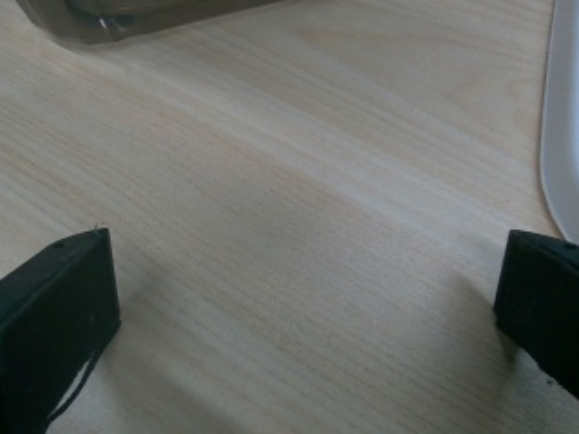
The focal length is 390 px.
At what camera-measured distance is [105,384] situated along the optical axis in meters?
0.088

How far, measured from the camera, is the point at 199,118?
124mm

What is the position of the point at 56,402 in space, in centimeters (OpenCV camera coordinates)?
(-3.8, 3.0, 6.2)

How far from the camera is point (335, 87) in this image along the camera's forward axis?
0.132 meters

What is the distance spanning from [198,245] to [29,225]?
0.047 m

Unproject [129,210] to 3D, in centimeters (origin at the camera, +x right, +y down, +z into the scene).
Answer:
(-4.5, -0.2, 10.8)

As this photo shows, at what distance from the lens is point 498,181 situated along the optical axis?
11.8 centimetres

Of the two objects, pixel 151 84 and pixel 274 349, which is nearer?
pixel 274 349

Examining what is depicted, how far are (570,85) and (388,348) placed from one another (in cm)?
9.7

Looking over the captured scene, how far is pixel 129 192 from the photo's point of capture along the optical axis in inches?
4.35

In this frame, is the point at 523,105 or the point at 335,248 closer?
the point at 335,248

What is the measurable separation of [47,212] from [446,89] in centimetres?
12.9

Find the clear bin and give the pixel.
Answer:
(132, 13)

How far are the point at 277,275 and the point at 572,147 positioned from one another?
0.087 meters

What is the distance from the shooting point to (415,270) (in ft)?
0.341

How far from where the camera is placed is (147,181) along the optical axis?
112mm

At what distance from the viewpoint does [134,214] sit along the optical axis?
0.353ft
